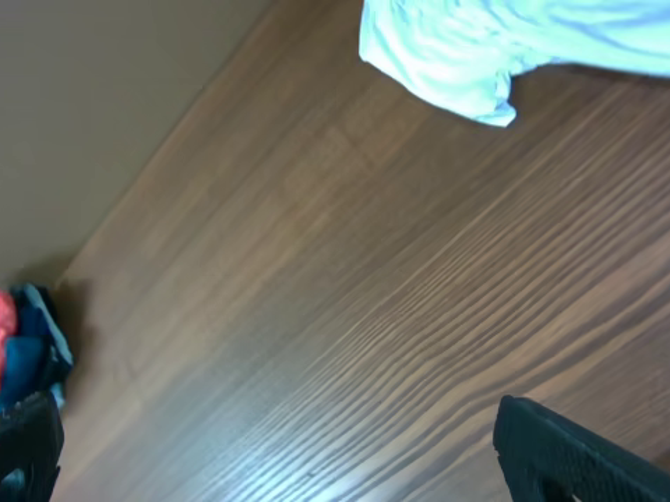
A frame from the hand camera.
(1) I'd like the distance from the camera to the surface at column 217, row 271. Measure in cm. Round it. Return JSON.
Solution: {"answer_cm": 59}
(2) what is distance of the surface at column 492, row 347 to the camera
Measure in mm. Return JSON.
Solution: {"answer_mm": 383}
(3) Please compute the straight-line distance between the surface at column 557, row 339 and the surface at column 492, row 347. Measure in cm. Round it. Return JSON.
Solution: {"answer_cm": 5}
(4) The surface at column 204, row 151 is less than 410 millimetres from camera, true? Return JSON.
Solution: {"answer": false}
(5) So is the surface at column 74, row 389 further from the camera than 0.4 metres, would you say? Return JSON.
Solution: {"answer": true}
